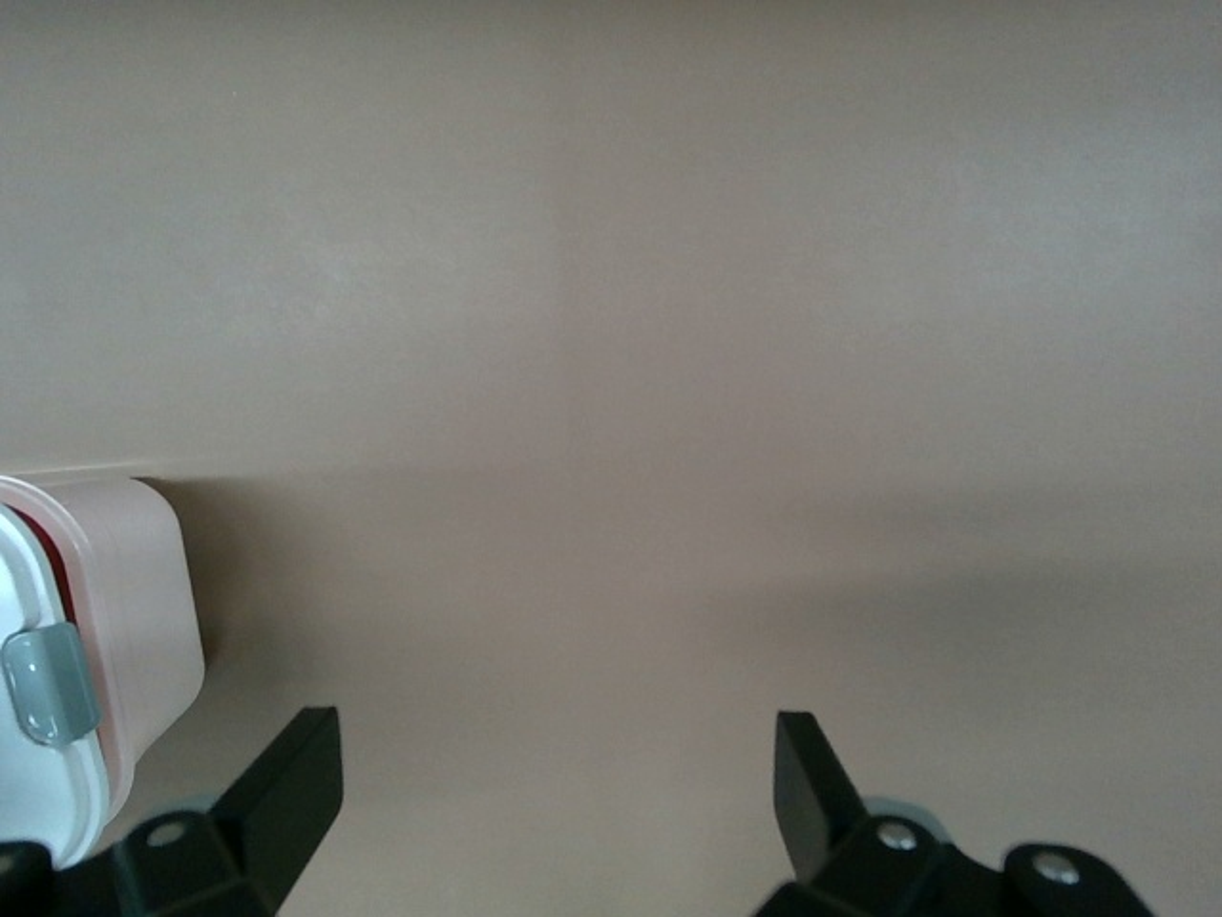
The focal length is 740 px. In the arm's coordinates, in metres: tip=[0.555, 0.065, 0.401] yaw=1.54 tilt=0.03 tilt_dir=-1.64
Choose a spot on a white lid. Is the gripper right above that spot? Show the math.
White lid: pixel (52, 772)
Spot straight below the gripper: (611, 480)
Error right in the image: about -0.333 m
Error up in the image: about -0.154 m
Image right, in the arm's axes = (cos(yaw), sin(yaw)) = (cos(1.54), sin(1.54)) = (0.031, 1.000)
Image up, in the arm's axes = (-sin(yaw), cos(yaw)) = (-1.000, 0.031)
Move = error right * image right + error up * image up = -0.333 * (0.031, 1.000) + (-0.154) * (-1.000, 0.031) = (0.144, -0.338) m
Target = tip + move = (0.555, 0.065) + (0.144, -0.338) = (0.699, -0.273) m
Length of the move = sqrt(0.144^2 + (-0.338)^2) = 0.367 m
Lined up (within 0.02 m)? 0.367 >= 0.02, so no
